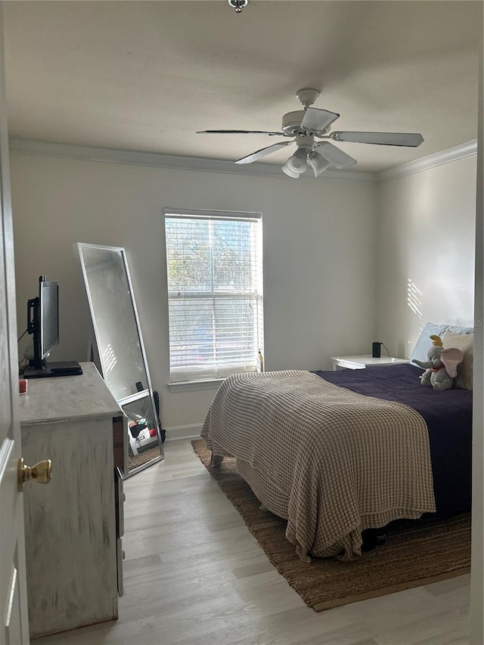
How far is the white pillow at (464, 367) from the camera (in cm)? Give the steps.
Opposite edges: (459, 333), (458, 387)
Actual size ≈ 35.4 cm
Size in pixels = √((459 - 458)² + (387 - 333)²) = 54 px
Focal length ≈ 480 px
Distance from the camera = focal length × actual size / size in pixels = 480 × 35.4 / 54 = 314.7 cm
